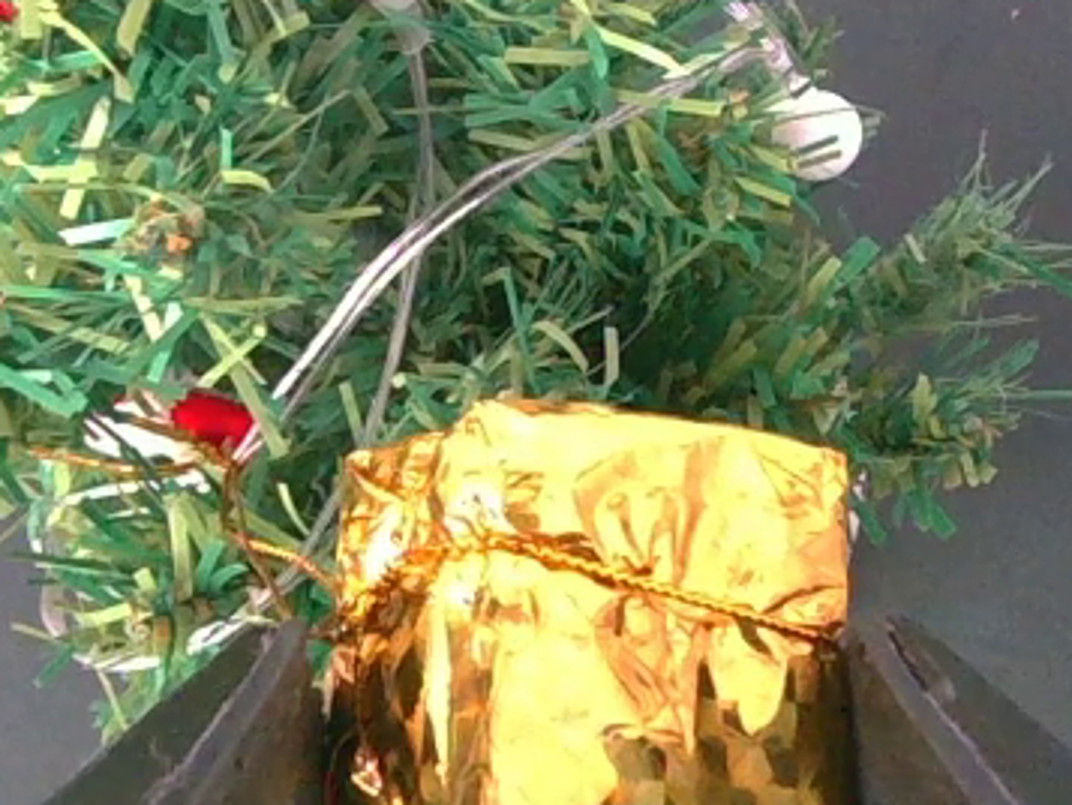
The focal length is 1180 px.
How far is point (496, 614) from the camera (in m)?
0.087
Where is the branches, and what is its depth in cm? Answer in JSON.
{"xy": [349, 145], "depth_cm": 16.6}
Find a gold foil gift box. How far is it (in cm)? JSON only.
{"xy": [599, 632], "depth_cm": 8.7}
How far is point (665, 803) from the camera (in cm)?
8.4
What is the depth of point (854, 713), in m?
0.093
